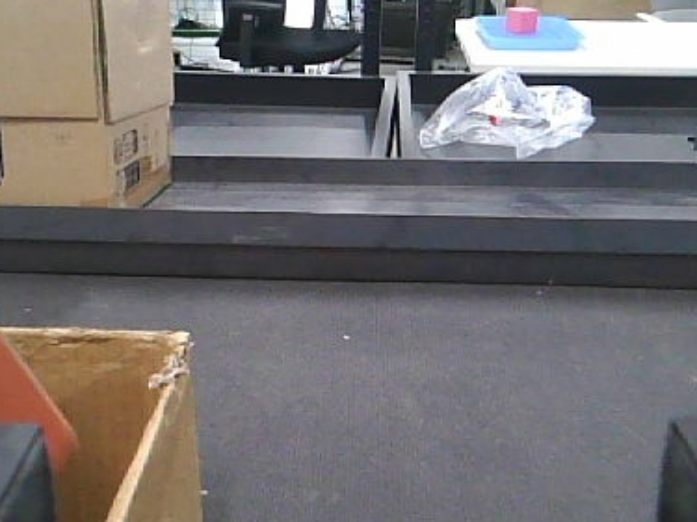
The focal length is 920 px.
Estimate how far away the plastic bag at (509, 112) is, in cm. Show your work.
True size ≈ 26.9 cm
Edge pixels: (441, 105), (592, 122)
Size in the image = sqrt((592 - 441)^2 + (122 - 105)^2) = 152 px
Distance = focal length * true size / size in the image = 920 * 26.9 / 152 = 162.8 cm
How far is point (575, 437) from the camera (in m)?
0.71
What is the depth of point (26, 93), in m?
0.91
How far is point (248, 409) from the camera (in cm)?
73.9
